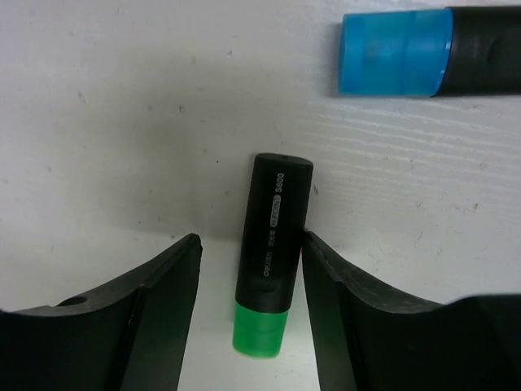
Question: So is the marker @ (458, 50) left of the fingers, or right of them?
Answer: Right.

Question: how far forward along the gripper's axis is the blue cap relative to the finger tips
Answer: 1.7 cm.

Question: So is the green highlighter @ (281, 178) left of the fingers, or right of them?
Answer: Right.

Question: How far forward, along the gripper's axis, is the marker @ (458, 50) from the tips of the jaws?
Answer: 1.5 cm.

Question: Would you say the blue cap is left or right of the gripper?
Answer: Right.

